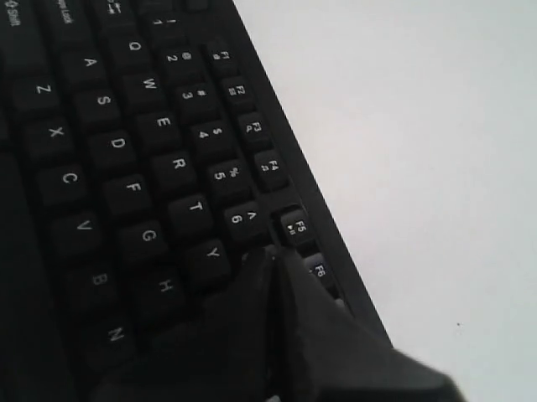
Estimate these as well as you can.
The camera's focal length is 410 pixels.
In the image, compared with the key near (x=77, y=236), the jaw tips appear lower.
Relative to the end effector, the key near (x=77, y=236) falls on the left.
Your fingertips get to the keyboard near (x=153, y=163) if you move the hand 44mm left, 26mm up and 49mm forward.
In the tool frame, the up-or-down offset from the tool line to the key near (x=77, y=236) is 9mm up.
